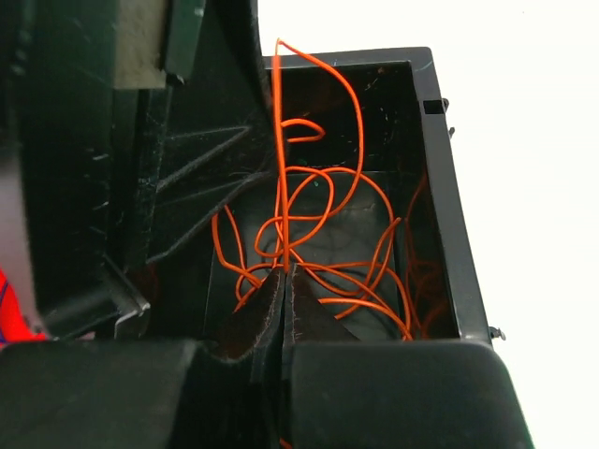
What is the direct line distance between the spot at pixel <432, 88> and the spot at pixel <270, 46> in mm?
about 177 mm
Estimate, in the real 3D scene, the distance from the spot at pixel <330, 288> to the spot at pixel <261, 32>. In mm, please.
about 217 mm
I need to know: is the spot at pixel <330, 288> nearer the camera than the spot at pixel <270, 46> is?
yep
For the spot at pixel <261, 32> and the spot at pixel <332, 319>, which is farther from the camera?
the spot at pixel <261, 32>
